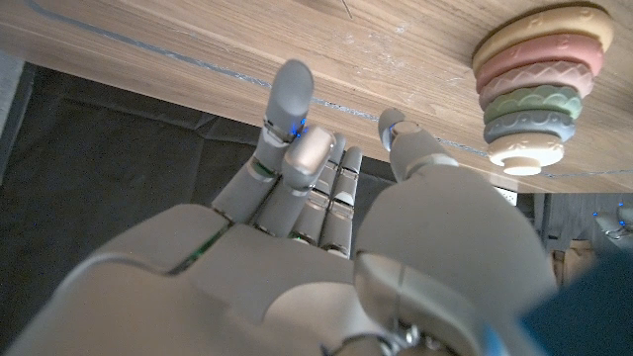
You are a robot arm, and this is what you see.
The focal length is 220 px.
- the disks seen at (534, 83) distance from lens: 18.4 centimetres
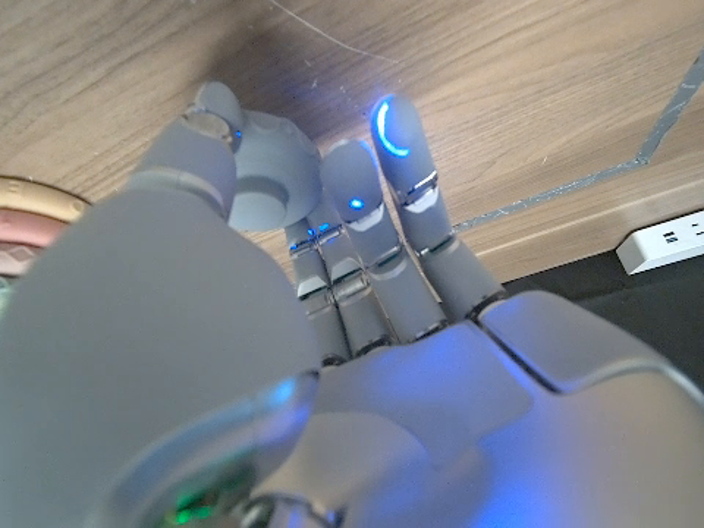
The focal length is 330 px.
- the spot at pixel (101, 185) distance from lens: 22.5 centimetres
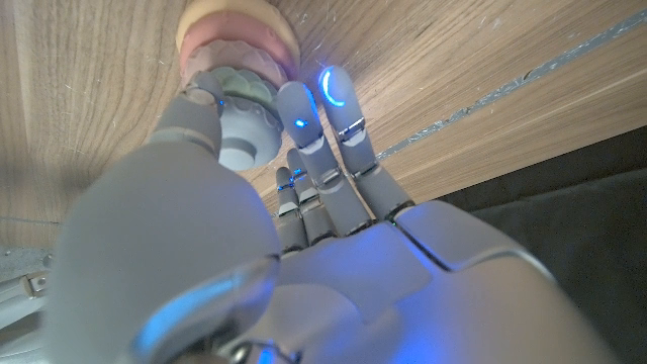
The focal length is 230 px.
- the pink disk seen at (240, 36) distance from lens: 14.1 centimetres
